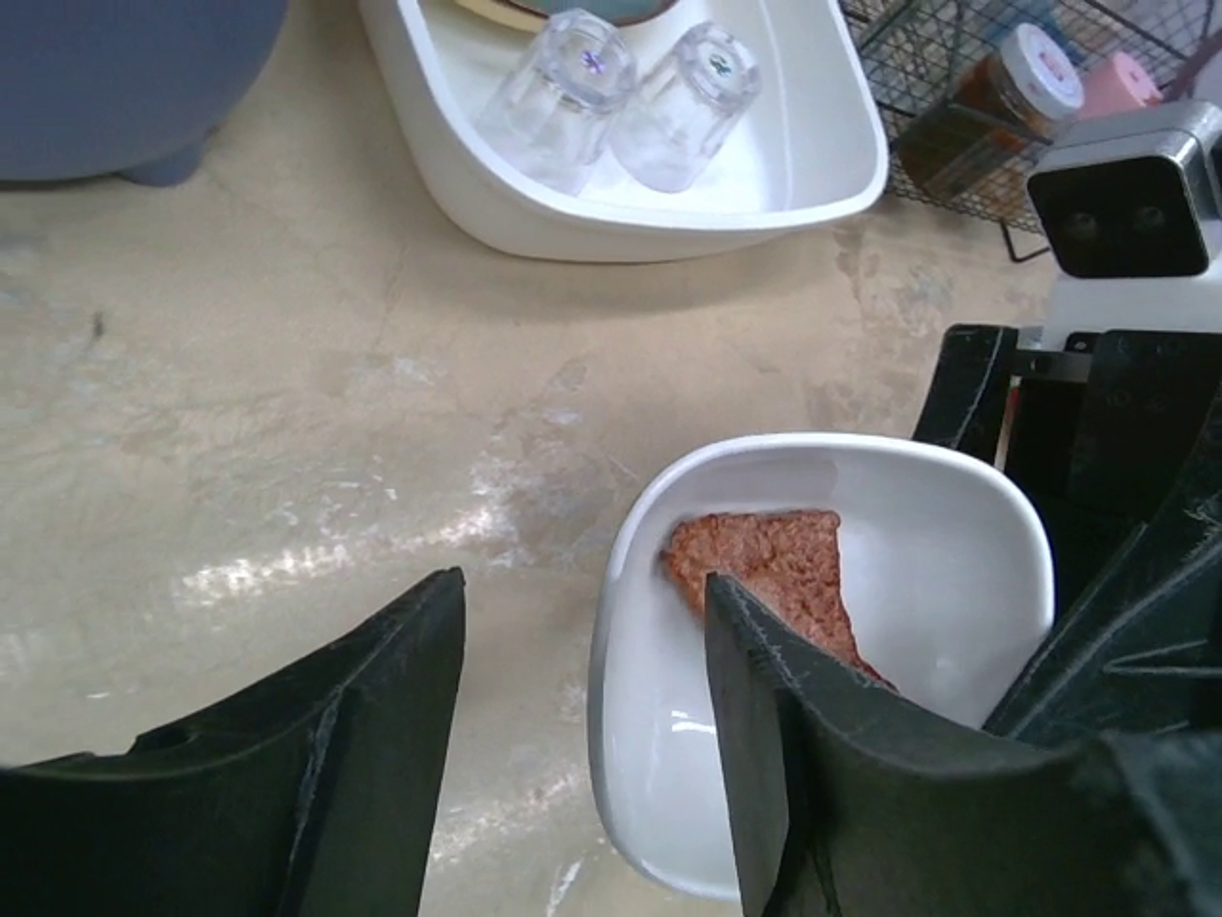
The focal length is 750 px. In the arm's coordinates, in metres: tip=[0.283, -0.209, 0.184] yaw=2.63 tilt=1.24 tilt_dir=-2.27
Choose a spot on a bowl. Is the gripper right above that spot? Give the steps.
Bowl: pixel (944, 543)
Spot straight below the gripper: (582, 587)
Offset right in the image ≈ 0.081 m
Offset up in the image ≈ 0.013 m
Image right, in the arm's axes = (cos(yaw), sin(yaw)) = (cos(2.63), sin(2.63)) = (-0.872, 0.490)
Image up, in the arm's axes = (-sin(yaw), cos(yaw)) = (-0.490, -0.872)
Move = offset right × image right + offset up × image up = 0.081 × (-0.872, 0.490) + 0.013 × (-0.490, -0.872) = (-0.077, 0.028) m
Goal = tip + move = (0.283, -0.209) + (-0.077, 0.028) = (0.206, -0.181) m
Distance to move = √((-0.077)² + 0.028²) = 0.082 m
Lined up (within 0.02 m)? 0.082 ≥ 0.02, so no
